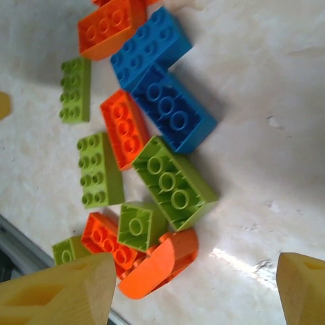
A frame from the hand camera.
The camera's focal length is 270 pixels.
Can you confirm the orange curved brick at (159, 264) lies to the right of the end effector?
no
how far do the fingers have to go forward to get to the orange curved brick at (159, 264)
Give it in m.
0.062m
